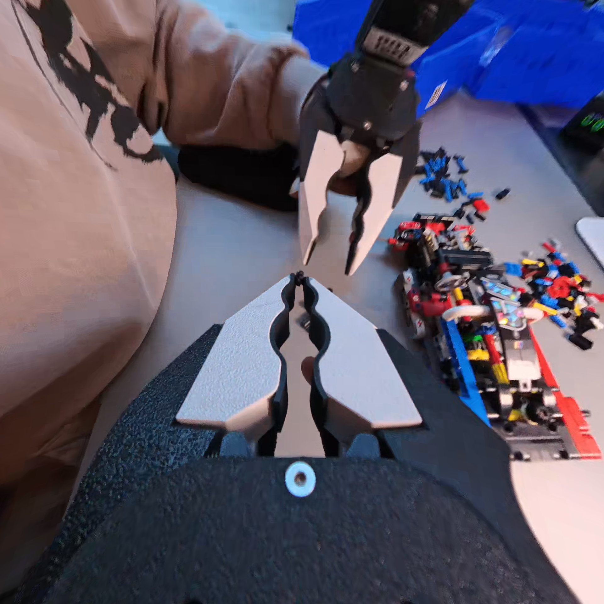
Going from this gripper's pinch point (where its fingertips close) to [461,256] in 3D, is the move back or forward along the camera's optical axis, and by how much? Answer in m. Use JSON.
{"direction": "forward", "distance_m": 0.079}

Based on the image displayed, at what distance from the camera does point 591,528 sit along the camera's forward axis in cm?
18.8

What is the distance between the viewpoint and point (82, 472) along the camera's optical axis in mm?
175

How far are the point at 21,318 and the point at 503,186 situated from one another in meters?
0.531

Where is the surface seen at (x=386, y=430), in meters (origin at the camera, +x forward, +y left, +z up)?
(0.062, -0.021, -0.032)

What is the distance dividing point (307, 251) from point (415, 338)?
0.134 m

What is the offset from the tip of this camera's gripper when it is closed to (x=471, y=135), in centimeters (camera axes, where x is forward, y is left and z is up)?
(27.8, -28.7, 26.9)

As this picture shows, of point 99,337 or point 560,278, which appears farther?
point 560,278

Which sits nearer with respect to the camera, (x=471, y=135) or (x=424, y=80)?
(x=424, y=80)

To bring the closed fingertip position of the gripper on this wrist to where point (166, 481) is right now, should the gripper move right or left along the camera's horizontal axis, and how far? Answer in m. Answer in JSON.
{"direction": "left", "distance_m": 0.026}

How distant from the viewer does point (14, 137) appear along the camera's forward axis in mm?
129

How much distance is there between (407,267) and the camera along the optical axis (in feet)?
0.937

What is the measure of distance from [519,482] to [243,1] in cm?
387.9

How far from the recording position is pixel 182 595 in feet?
0.122

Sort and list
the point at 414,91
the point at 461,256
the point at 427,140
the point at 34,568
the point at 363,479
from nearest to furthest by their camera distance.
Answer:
1. the point at 363,479
2. the point at 34,568
3. the point at 414,91
4. the point at 461,256
5. the point at 427,140

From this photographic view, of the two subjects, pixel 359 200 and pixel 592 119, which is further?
pixel 592 119

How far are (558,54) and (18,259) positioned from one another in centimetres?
76.6

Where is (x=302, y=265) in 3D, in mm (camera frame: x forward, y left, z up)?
(273, 0, 39)

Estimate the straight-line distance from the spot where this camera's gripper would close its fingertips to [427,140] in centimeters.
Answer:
41.1

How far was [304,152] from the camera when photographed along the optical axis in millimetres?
194

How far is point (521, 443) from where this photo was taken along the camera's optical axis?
0.544 feet

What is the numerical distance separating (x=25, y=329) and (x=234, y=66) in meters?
0.301

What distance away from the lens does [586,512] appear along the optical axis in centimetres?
19.2

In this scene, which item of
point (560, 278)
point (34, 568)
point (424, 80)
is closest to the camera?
point (34, 568)

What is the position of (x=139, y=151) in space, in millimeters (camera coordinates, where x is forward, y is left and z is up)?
(236, 152, 141)

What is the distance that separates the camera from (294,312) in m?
0.247

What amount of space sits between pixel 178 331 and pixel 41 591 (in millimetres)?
201
